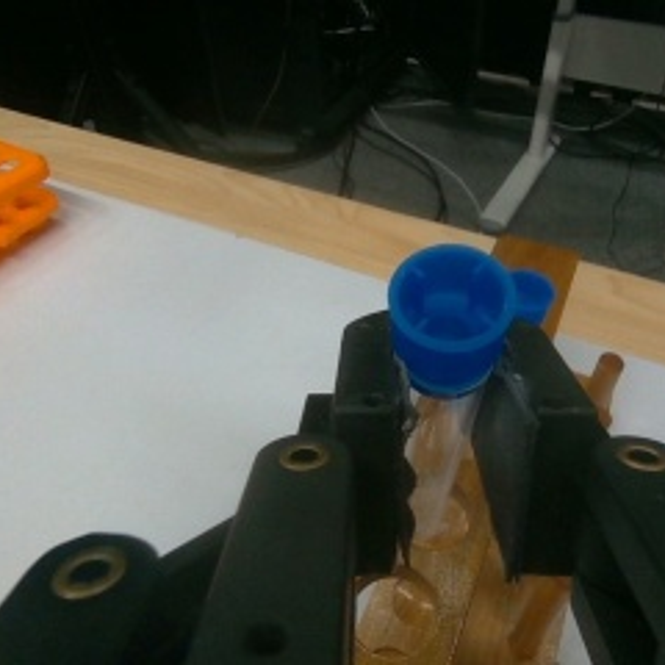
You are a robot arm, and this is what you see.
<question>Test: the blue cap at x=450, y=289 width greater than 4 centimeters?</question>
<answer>no</answer>
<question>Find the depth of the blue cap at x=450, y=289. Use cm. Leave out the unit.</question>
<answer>8.3</answer>
